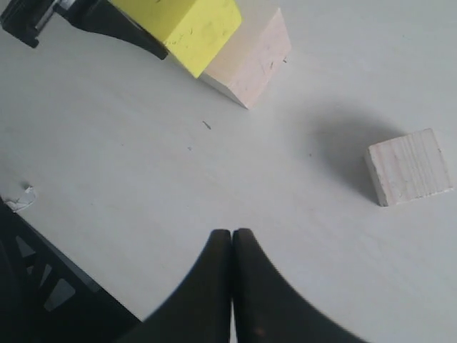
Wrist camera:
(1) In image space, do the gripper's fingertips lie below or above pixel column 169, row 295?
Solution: above
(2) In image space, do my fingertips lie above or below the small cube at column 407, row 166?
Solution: below
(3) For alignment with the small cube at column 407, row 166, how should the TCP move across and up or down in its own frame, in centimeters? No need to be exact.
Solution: 14 cm to the right, then 3 cm down
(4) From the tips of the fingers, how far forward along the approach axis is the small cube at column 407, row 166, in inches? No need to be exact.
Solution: approx. 6 in
